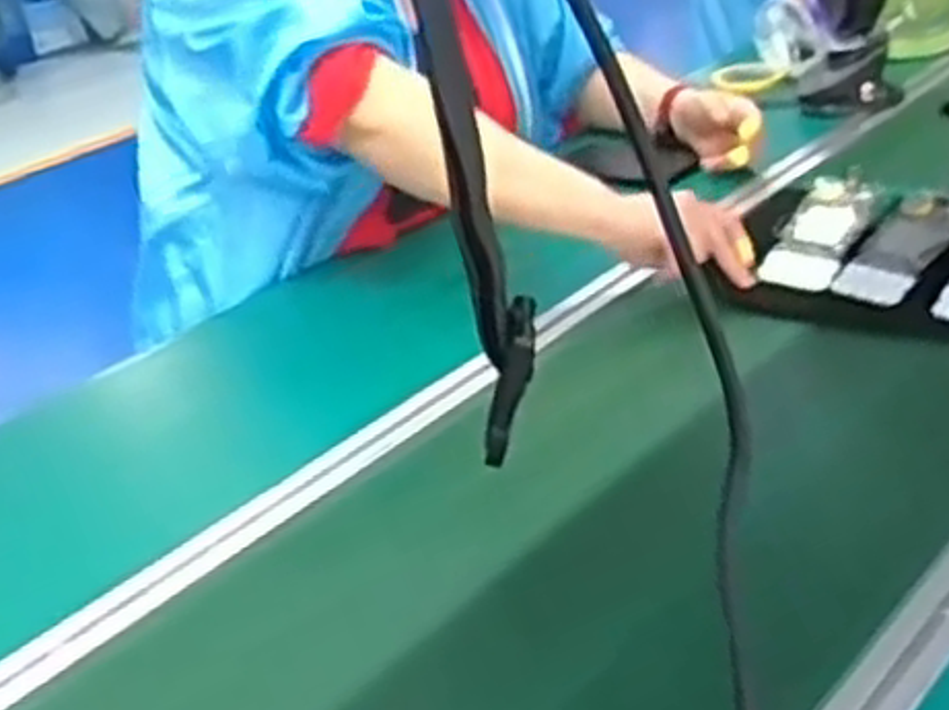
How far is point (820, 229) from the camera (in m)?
1.146
